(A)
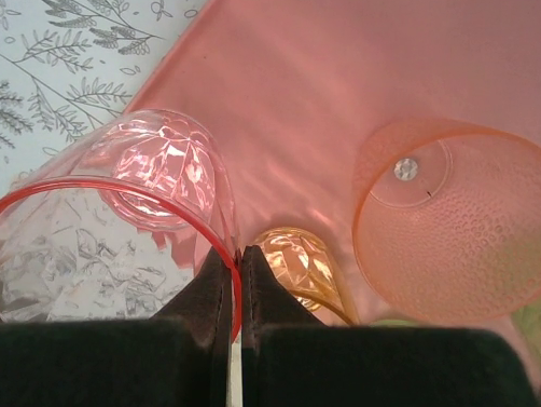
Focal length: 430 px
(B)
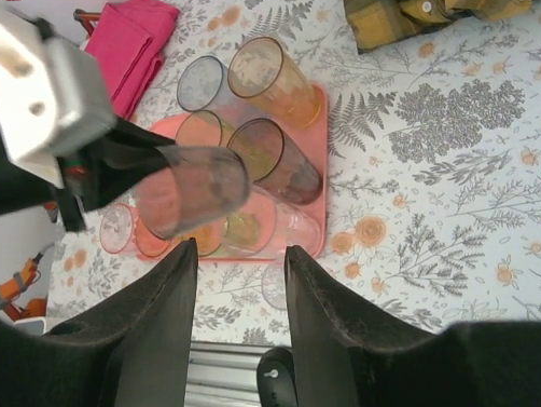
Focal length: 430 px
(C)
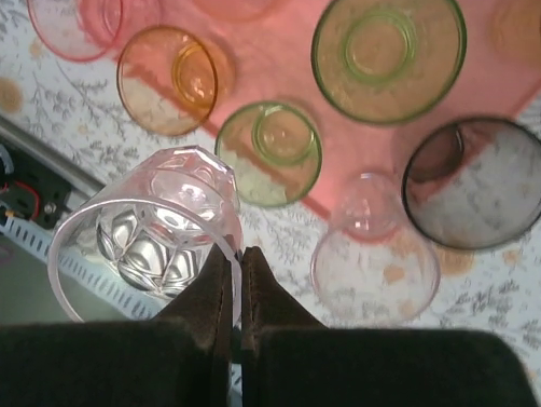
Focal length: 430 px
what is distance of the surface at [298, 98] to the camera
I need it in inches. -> Around 15.5 inches
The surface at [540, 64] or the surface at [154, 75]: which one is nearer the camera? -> The surface at [540, 64]
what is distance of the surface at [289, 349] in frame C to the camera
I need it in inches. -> Around 1.4 inches
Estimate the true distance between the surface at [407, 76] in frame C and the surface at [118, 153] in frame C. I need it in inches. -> Around 12.5 inches
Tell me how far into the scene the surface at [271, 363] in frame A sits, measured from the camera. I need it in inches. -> Around 1.5 inches
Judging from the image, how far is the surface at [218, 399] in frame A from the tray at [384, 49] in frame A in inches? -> Around 8.4 inches
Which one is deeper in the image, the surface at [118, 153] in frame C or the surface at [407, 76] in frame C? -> The surface at [118, 153] in frame C
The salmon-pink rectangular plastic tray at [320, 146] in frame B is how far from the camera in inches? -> Around 24.3 inches
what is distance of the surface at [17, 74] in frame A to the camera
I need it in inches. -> Around 9.9 inches
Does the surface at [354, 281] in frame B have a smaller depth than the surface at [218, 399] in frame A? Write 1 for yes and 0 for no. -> 0
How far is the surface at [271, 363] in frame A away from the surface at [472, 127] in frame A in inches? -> Around 9.0 inches
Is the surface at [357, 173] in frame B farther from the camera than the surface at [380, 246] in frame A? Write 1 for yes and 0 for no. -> 1
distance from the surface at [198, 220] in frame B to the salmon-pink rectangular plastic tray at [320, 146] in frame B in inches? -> Around 13.2 inches
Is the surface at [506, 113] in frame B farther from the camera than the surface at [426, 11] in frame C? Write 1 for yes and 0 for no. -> 1
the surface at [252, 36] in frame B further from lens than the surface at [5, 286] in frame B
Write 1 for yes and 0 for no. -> 0
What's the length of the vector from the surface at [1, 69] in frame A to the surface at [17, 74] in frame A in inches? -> Around 0.4 inches
